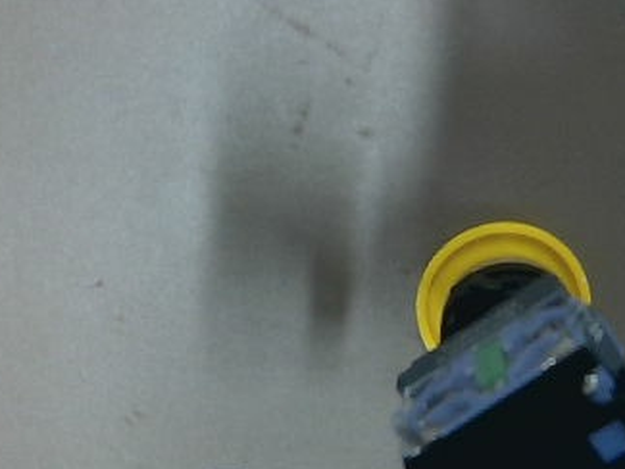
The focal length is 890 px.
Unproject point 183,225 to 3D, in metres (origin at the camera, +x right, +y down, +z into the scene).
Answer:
(-0.028, -0.002, 0.205)

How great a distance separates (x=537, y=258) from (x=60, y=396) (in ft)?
0.375

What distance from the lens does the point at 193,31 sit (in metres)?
0.193

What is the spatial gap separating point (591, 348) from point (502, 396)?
1.5 centimetres

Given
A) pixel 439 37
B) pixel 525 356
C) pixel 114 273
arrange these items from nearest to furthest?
pixel 525 356 < pixel 439 37 < pixel 114 273

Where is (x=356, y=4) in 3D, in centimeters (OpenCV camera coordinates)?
(0.9, -4.9, 18.8)

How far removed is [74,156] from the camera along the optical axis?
204 mm

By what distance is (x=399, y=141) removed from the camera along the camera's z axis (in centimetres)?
19.5

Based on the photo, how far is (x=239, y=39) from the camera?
193mm

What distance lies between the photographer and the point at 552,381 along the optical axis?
0.416ft

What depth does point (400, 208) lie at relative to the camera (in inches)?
7.83

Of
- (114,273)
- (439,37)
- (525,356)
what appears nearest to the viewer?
(525,356)

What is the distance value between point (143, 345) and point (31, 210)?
39mm

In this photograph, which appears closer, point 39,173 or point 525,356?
point 525,356

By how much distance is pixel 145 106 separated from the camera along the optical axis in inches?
7.83

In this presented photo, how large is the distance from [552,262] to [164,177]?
8.8 centimetres

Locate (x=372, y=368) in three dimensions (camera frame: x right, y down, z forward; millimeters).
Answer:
(14, 31, 210)

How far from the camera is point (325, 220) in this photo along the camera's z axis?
0.202 m

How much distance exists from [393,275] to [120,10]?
3.25 inches

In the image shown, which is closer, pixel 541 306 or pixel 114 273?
pixel 541 306

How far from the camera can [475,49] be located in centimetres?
18.7

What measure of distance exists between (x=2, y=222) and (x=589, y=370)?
0.453 feet
